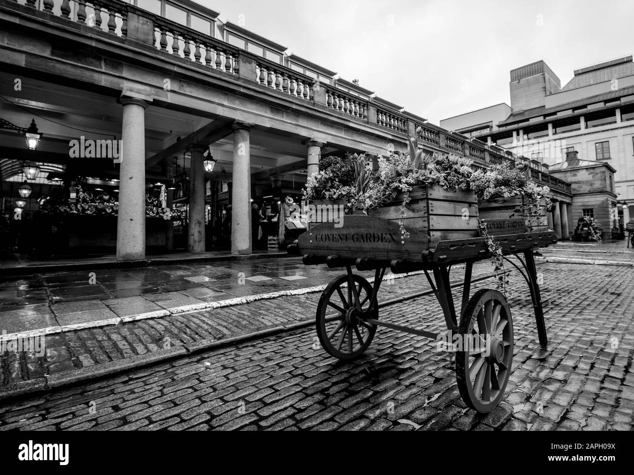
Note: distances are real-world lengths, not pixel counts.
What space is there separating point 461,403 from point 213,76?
10975 millimetres

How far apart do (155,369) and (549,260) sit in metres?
13.7

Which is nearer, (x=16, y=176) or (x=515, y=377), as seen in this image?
(x=515, y=377)

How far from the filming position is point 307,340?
136 inches

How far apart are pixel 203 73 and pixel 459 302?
9.75 metres

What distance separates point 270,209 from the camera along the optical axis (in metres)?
20.2

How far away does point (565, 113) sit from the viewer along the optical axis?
52.8 m

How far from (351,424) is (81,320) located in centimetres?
368

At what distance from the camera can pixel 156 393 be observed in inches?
90.1

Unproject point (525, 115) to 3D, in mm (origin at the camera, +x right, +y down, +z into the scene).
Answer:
(37451, -21956, 56486)

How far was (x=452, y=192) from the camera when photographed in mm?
2263

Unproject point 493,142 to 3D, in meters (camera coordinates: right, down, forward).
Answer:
(32.71, -17.66, 58.23)

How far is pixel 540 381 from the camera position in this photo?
2.41 metres

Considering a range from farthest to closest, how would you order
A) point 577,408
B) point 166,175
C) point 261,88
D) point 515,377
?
point 166,175
point 261,88
point 515,377
point 577,408

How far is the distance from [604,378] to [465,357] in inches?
64.3

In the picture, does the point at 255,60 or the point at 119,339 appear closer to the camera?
the point at 119,339

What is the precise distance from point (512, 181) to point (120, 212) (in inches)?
361

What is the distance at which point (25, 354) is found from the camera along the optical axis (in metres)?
2.90

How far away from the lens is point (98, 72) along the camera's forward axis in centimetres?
829

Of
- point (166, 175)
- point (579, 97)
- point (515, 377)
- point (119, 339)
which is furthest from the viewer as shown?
point (579, 97)

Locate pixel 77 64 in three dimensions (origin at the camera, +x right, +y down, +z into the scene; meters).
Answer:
(-6.08, -4.39, 7.95)

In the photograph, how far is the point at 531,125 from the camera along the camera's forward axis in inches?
2111

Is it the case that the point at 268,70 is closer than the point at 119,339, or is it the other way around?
the point at 119,339
